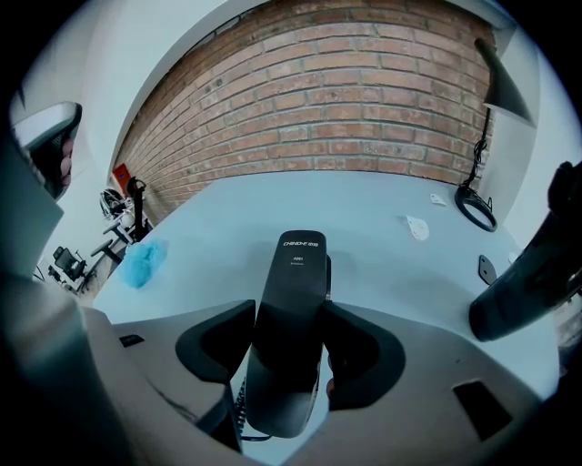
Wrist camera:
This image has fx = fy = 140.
Along the camera's viewing axis, point <285, 316> is ten centimetres out.
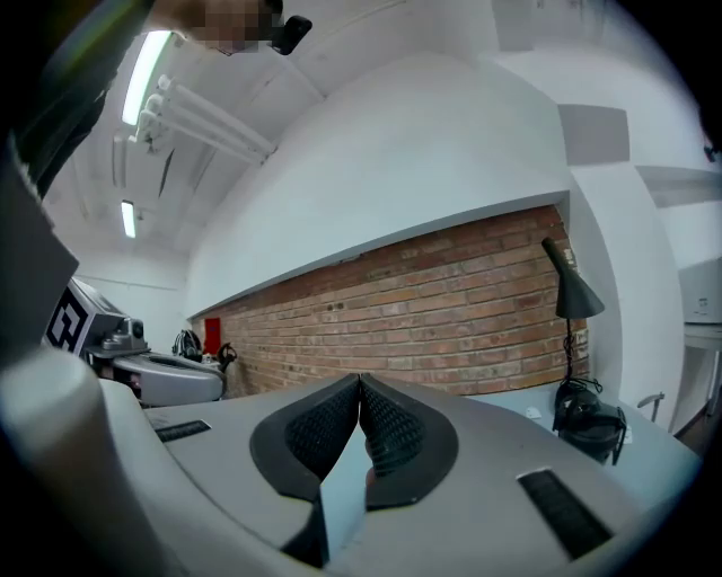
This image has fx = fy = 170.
Along the camera's viewing axis, point <511, 214> is fifty-one centimetres out.
